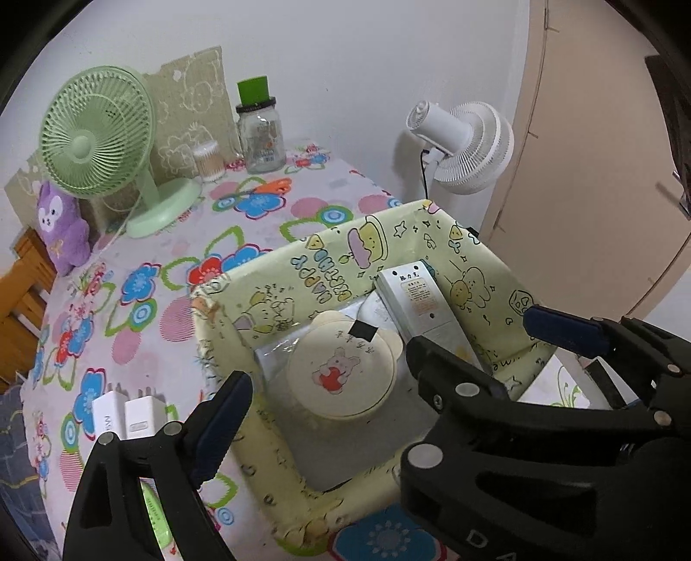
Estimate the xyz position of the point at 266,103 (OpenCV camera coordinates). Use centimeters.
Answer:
(-13.9, -33.5, 34.0)

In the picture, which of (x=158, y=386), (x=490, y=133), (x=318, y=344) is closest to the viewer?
(x=318, y=344)

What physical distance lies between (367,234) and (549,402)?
23.4 cm

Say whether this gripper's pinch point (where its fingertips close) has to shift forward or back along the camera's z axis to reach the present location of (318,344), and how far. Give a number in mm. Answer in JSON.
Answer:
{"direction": "forward", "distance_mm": 54}

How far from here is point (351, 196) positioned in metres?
0.379

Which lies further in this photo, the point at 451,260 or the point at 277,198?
the point at 277,198

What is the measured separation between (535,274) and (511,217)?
0.290 metres

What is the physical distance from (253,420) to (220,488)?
4.11 inches

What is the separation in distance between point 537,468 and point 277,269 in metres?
0.170

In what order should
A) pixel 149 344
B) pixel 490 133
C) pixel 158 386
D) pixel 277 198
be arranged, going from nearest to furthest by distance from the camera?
pixel 158 386 → pixel 149 344 → pixel 277 198 → pixel 490 133

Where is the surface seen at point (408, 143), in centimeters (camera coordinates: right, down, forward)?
(18.7, -49.6, 70.9)

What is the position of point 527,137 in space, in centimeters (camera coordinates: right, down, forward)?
(72.8, -67.0, 73.9)

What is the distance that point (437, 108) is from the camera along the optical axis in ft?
1.600

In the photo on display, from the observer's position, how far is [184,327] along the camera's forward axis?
249 millimetres

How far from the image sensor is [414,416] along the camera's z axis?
19.1cm

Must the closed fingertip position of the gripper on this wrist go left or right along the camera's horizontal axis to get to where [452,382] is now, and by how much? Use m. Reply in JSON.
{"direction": "right", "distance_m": 0.033}

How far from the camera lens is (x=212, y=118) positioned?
1.334 ft

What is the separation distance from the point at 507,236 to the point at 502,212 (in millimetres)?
126

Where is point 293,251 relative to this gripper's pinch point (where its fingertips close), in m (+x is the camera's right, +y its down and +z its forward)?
(-0.036, -0.068, 0.041)

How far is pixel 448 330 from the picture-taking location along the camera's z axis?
0.197 metres

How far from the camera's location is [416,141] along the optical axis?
71.4 centimetres

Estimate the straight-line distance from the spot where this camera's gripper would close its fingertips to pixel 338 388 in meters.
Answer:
0.041

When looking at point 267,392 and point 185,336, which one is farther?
point 185,336

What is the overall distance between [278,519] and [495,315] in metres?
0.187

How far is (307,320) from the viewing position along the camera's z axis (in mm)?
223

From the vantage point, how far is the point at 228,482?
0.163m
